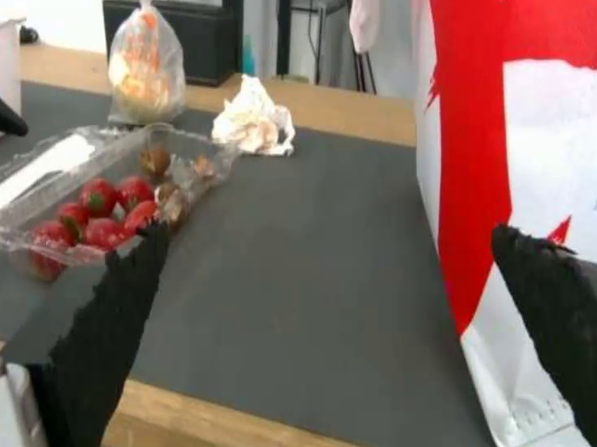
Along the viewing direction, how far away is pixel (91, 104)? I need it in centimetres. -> 55.9 cm
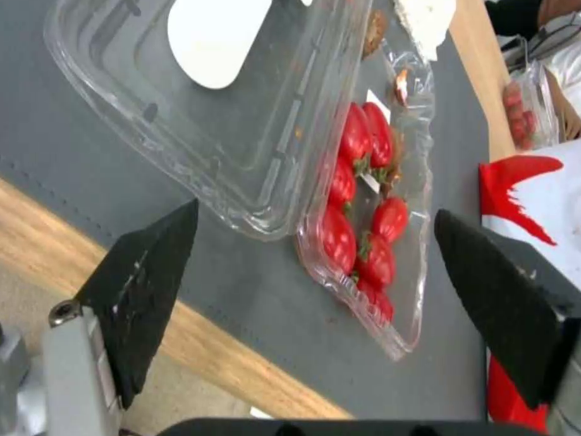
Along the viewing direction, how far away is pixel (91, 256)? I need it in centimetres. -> 10.5 cm
